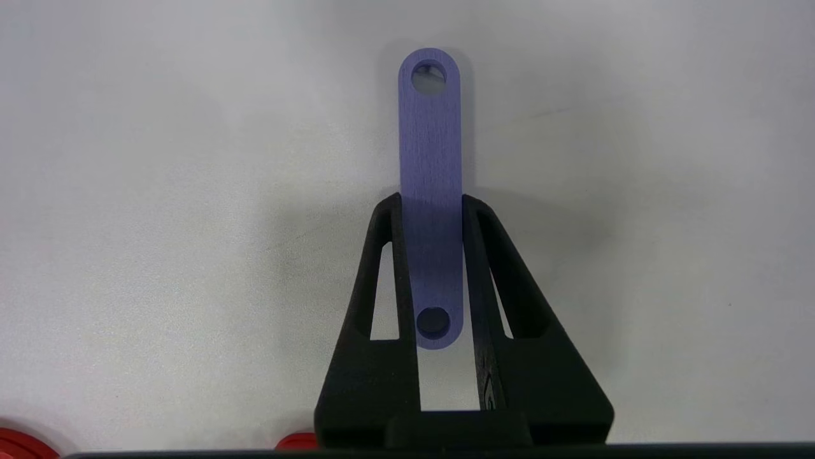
**Is there a purple strip in view?**
yep

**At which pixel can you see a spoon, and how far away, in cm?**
no spoon visible

